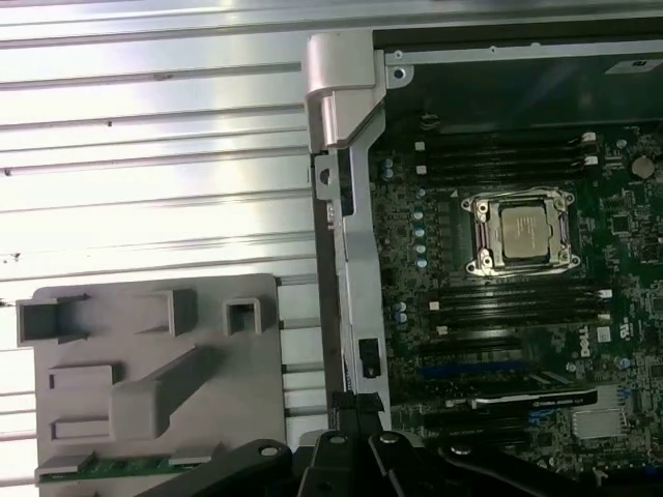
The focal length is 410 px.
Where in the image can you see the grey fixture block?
(156, 362)

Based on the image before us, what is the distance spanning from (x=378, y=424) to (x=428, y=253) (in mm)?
239

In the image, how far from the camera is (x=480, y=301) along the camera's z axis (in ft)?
1.170

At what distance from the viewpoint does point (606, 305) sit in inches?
14.18

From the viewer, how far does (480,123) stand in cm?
35.4

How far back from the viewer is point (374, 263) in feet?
0.675

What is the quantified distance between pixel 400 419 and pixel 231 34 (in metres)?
0.381

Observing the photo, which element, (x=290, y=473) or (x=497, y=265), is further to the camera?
(x=497, y=265)

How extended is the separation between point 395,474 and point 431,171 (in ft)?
0.985

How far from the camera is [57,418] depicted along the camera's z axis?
356mm

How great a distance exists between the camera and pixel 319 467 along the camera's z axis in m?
0.098

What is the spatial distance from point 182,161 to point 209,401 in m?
0.218

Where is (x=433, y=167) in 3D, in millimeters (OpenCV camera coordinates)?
(91, -77, 360)

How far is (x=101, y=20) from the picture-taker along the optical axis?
378 mm

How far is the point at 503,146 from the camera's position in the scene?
0.362 m

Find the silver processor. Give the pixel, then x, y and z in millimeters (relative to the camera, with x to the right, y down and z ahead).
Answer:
[520, 231], at (165, -20, 354)

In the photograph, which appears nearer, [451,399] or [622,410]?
[451,399]

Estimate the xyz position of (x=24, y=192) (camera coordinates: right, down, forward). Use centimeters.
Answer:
(-28.0, -5.7, 37.2)
